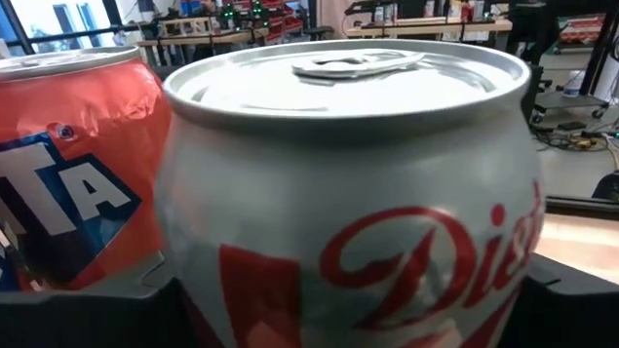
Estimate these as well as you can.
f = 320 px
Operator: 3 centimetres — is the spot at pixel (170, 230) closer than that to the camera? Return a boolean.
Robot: False
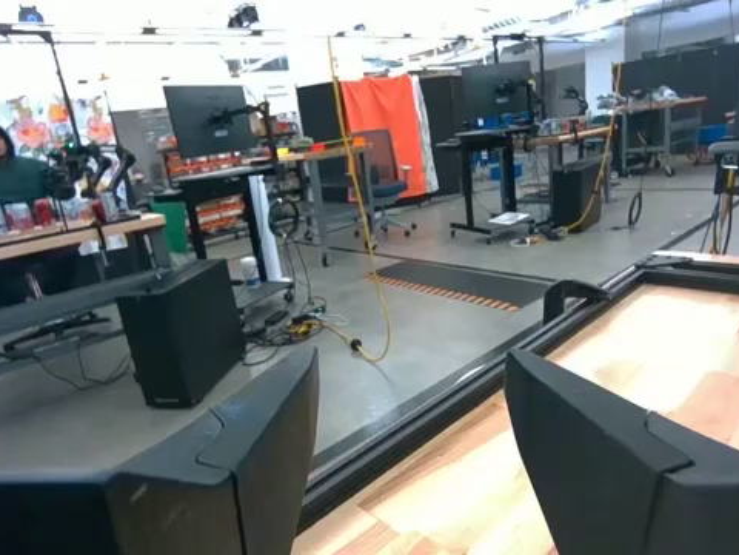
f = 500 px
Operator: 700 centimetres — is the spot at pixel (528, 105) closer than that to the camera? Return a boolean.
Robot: True
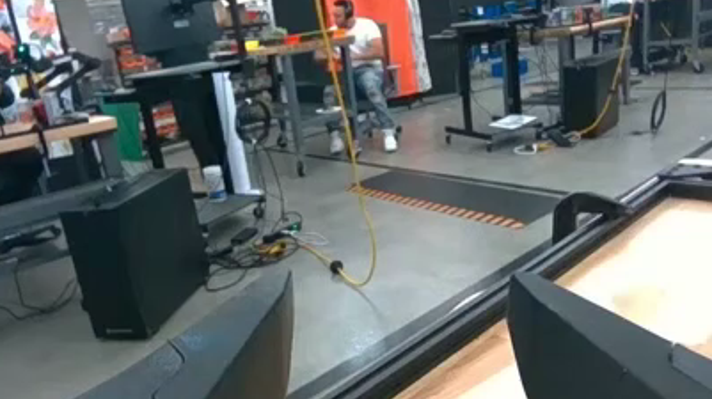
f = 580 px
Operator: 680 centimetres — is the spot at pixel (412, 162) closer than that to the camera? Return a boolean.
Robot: True
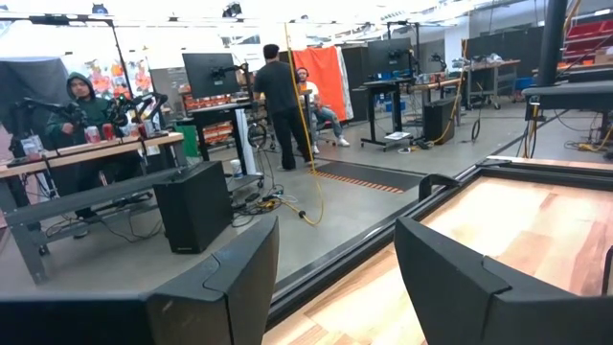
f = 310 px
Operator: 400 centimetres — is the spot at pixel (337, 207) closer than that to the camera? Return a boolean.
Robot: True
